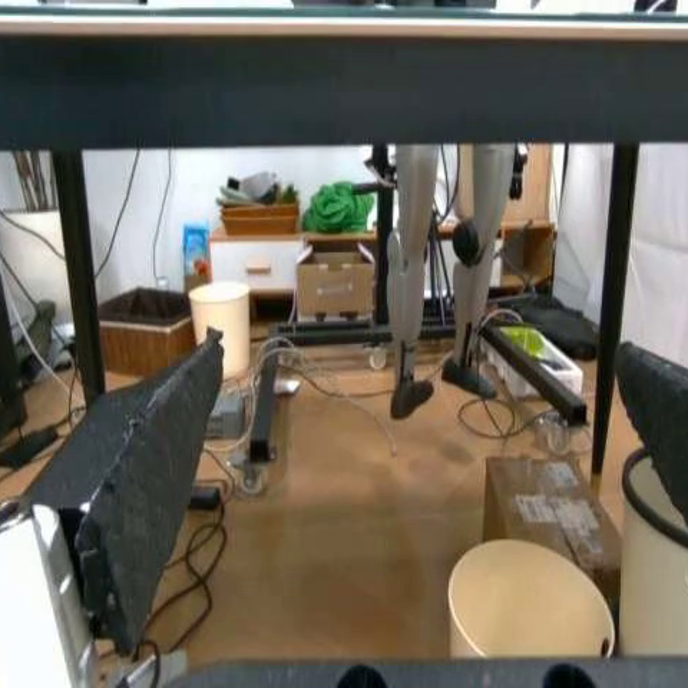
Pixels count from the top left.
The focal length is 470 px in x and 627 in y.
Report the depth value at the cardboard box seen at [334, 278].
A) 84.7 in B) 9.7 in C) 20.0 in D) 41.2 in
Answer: A
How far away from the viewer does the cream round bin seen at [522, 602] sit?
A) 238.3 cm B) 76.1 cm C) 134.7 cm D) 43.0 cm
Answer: B
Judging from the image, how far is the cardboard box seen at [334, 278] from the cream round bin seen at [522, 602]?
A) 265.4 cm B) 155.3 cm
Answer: B
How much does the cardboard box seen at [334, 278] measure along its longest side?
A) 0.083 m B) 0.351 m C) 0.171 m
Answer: B
